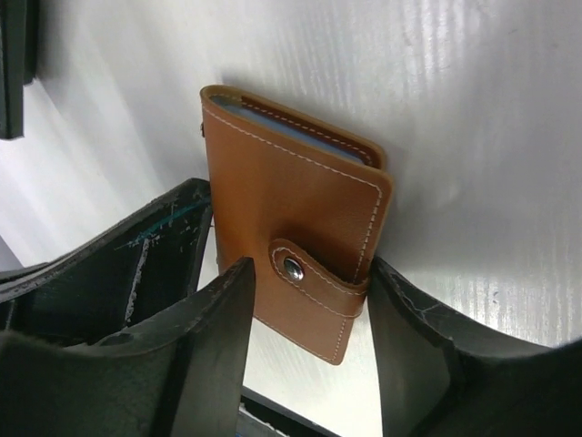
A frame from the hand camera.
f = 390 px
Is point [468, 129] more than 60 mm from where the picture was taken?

Yes

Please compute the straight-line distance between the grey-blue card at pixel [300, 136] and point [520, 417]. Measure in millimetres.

103 mm

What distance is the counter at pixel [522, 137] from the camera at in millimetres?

94 mm

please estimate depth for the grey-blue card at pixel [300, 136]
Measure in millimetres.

131 mm

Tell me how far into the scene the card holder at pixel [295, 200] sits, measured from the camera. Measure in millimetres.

135 mm

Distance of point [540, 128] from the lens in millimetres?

90 mm

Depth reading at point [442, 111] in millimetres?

103 mm

